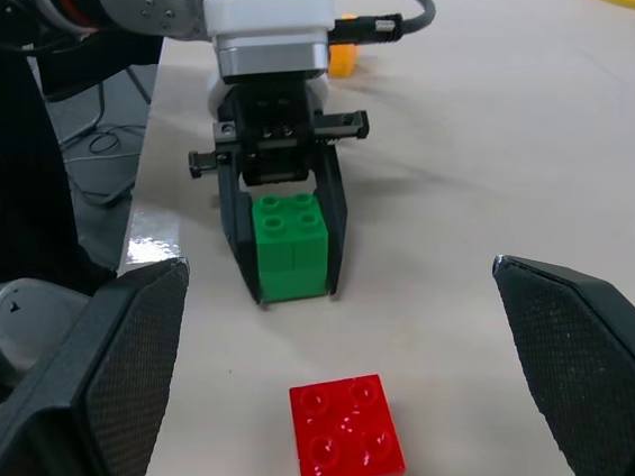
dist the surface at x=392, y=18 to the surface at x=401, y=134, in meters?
Close to 0.104 meters.
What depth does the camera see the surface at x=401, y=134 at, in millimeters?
It's 306 millimeters away.
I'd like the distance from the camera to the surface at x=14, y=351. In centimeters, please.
It's 33.3 centimeters away.
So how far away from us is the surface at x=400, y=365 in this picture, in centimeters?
It's 18.5 centimeters away.
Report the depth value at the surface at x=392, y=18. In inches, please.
The surface at x=392, y=18 sits about 8.3 inches away.
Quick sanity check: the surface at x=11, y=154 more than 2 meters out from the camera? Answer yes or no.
No
